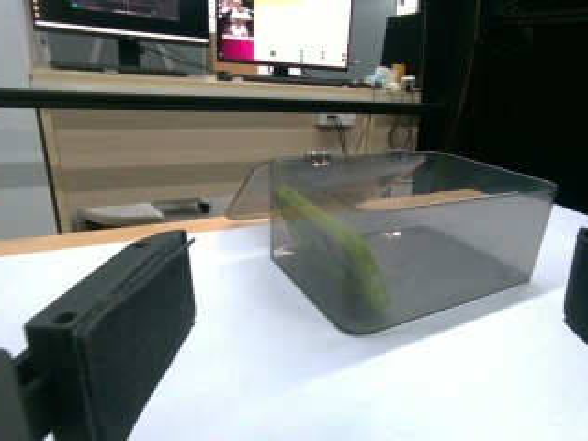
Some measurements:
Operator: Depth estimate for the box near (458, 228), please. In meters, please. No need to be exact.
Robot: 0.31 m
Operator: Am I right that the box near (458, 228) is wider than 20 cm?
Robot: yes
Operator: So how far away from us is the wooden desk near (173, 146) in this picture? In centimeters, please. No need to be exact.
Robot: 138 cm
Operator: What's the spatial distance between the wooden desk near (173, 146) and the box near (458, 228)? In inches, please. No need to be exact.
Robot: 51 in
